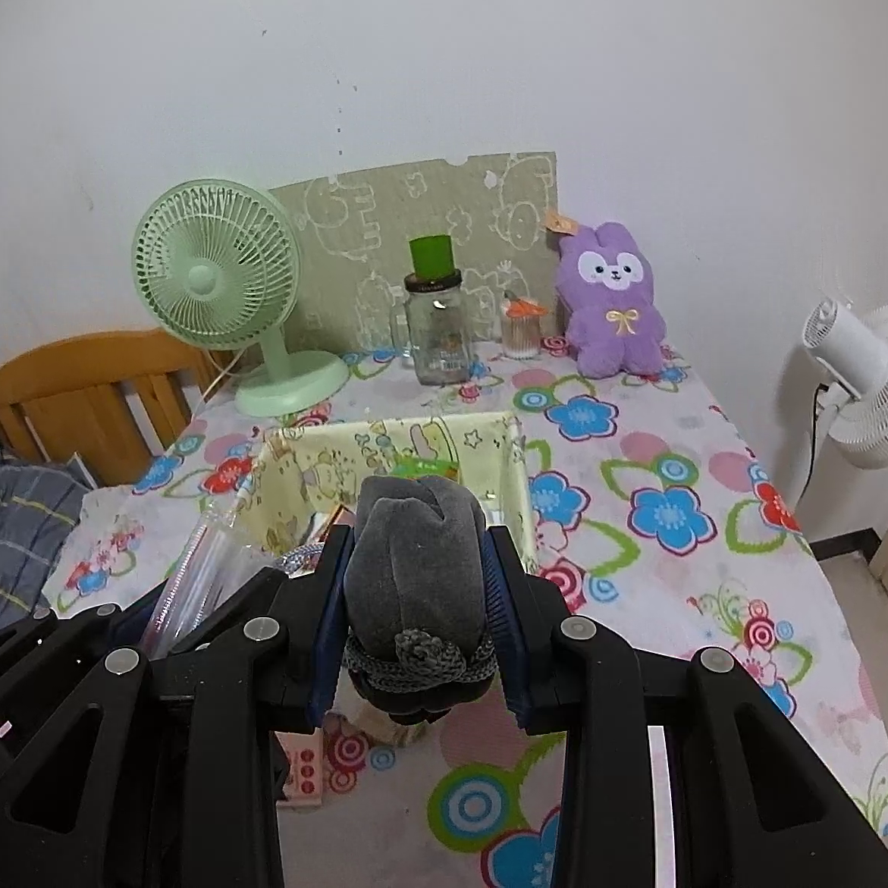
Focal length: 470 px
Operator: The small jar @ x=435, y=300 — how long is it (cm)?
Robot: I'd put the small jar @ x=435, y=300 at 13.5 centimeters.
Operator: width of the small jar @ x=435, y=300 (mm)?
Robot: Around 69 millimeters, I'd say.
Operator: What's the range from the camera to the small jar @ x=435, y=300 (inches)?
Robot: Looks like 21.5 inches.
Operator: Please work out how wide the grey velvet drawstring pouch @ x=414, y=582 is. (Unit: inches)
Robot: 1.1 inches
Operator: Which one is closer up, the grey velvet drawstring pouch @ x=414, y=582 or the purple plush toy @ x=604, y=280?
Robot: The nearer one is the grey velvet drawstring pouch.
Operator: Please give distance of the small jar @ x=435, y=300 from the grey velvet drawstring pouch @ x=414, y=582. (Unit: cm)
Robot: I get 49.0 centimeters.
